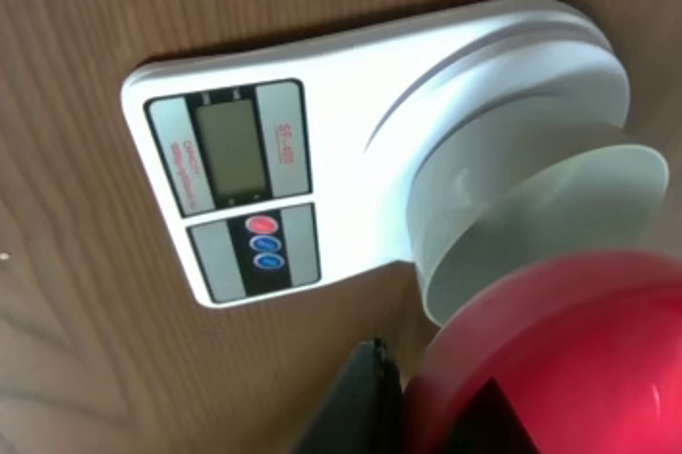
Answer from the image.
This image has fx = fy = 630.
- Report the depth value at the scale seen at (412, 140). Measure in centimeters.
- Roughly 26.1 cm from the viewpoint.
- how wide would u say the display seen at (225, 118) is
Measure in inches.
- 0.8 in wide.
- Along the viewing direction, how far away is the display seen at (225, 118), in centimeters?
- I'd say 22.9 cm.
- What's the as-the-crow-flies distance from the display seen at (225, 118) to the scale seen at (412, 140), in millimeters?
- Close to 75 mm.
